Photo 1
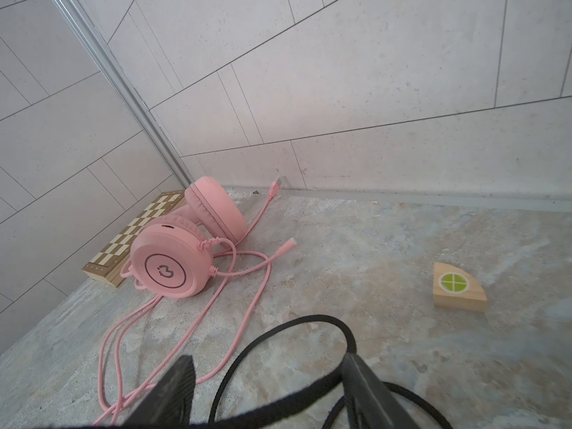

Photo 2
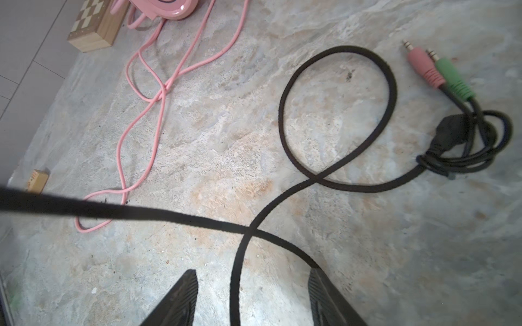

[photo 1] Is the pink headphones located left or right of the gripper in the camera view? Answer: left
